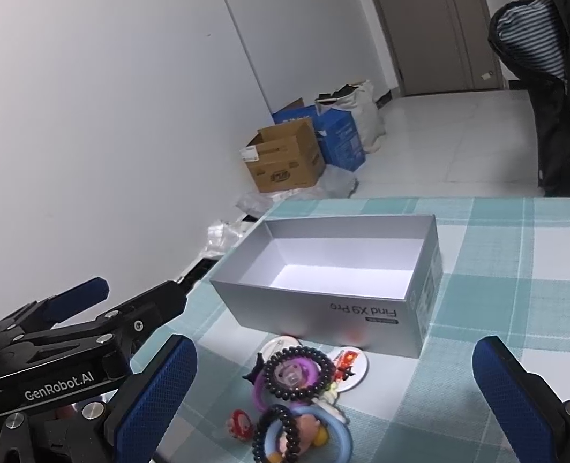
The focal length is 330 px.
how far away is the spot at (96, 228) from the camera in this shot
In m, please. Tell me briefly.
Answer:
The range from the camera to the spot at (96, 228) is 0.942 m.
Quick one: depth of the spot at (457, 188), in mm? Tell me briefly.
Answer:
From the viewpoint of this photo, the spot at (457, 188) is 1088 mm away.
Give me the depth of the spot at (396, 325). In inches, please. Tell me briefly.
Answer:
The spot at (396, 325) appears at a camera distance of 7.8 in.
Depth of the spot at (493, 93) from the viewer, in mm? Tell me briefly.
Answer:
The camera is separated from the spot at (493, 93) by 1818 mm.
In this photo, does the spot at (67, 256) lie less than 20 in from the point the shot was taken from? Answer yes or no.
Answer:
No
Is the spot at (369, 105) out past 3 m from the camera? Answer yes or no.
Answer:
No
